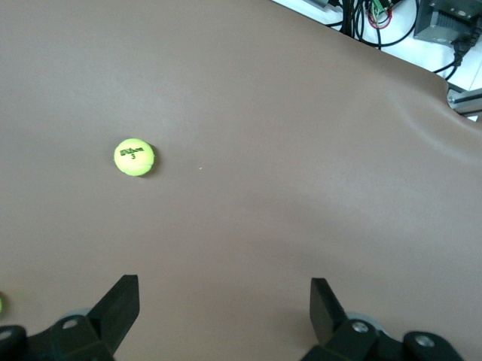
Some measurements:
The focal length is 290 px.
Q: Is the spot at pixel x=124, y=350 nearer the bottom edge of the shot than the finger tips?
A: yes
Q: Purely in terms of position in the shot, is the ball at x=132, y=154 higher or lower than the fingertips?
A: higher
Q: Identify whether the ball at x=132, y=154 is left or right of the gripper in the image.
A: left
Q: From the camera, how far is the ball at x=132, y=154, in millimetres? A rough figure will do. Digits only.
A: 514
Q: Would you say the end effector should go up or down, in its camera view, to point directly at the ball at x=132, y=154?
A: up
